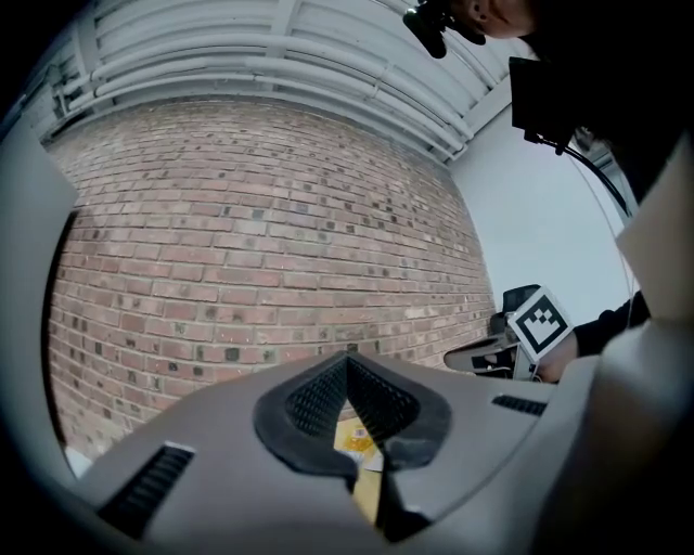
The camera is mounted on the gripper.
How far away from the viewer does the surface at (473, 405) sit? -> Approximately 4 centimeters.
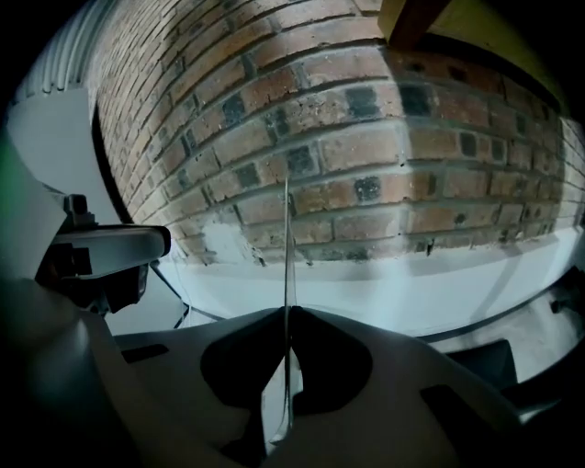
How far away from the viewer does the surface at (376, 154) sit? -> Approximately 16 centimeters.
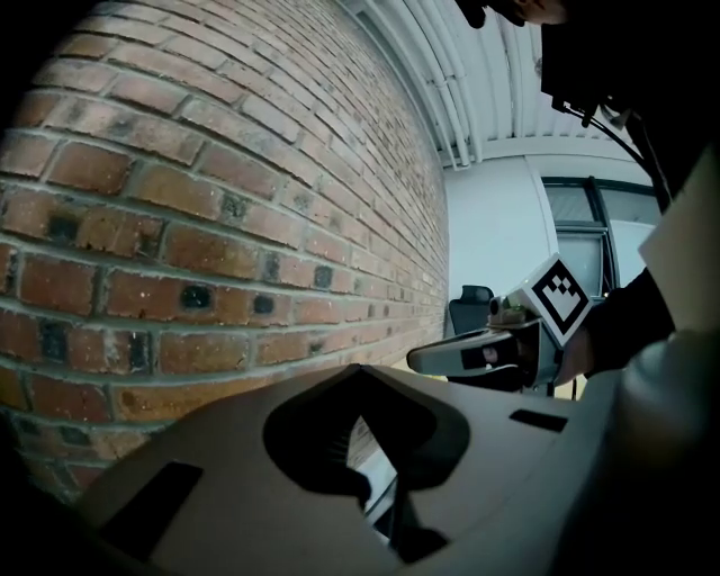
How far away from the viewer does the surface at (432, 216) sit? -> Approximately 104 centimeters.
